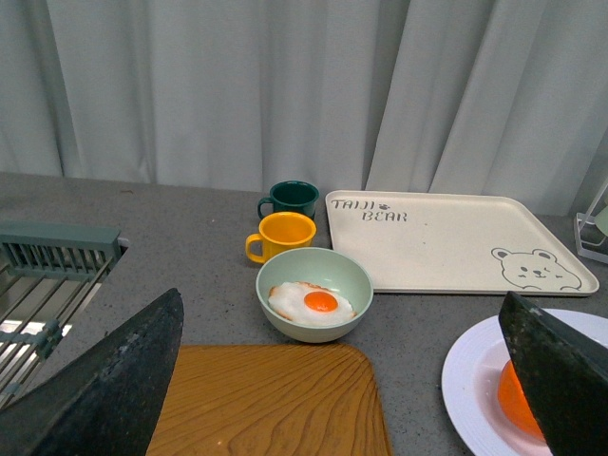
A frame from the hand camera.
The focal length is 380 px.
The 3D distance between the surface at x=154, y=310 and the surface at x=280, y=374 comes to 31.6 centimeters.
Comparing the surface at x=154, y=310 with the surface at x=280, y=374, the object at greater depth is the surface at x=280, y=374.
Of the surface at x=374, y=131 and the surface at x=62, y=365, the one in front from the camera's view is the surface at x=62, y=365.
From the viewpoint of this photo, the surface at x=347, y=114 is 62.9 centimeters away.
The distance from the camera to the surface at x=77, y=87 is 62.2 centimeters.
